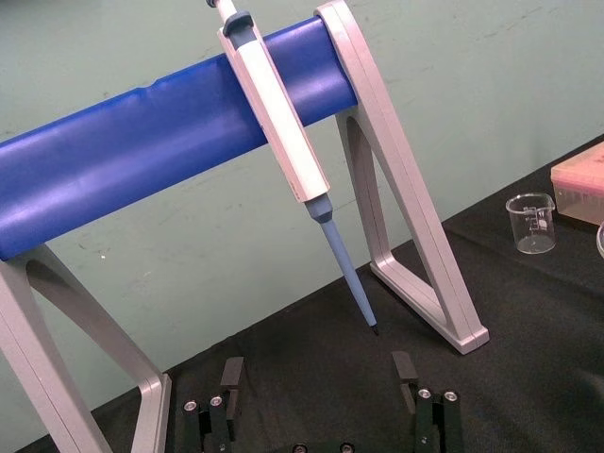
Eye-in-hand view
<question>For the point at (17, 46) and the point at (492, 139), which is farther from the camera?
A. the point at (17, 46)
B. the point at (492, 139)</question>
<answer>B</answer>
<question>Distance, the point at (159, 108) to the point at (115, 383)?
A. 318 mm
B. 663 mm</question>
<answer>B</answer>
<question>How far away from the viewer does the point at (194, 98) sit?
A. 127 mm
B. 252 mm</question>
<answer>B</answer>
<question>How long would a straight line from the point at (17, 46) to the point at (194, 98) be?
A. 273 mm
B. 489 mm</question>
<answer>B</answer>
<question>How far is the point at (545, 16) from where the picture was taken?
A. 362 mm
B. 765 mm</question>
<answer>B</answer>
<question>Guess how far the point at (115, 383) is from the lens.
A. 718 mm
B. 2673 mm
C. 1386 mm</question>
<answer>A</answer>
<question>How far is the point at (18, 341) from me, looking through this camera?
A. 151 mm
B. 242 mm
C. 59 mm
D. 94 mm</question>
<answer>B</answer>
